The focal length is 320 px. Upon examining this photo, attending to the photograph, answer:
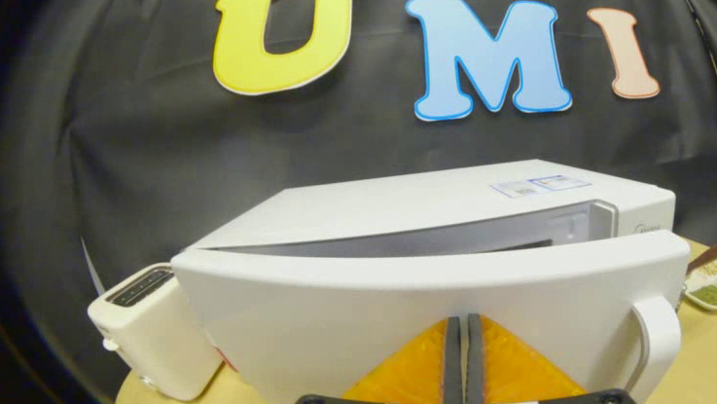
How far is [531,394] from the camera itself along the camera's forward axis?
7.1 centimetres

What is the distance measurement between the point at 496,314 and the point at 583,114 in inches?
25.38

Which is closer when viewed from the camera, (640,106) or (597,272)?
(597,272)

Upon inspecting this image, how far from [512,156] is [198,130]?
66.5cm

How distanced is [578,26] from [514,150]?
420mm

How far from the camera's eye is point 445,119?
56.7cm

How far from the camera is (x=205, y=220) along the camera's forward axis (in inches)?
24.35

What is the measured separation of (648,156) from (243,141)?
0.937 m

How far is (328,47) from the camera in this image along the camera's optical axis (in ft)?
1.812

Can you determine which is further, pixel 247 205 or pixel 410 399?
pixel 247 205

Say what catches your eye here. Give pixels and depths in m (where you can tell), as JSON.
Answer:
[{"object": "toaster", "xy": [151, 333]}, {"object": "ajar microwave door", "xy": [432, 300], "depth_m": 0.137}]

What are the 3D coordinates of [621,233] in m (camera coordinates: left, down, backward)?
(-0.203, 0.035, -0.181)

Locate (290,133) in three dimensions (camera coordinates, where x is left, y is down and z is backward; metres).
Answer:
(0.139, -0.144, -0.588)

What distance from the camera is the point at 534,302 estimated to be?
0.124m

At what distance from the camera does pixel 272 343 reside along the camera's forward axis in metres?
0.173

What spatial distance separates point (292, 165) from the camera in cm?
59.8

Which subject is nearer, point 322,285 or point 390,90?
point 322,285

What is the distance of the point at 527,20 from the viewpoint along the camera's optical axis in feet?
1.680
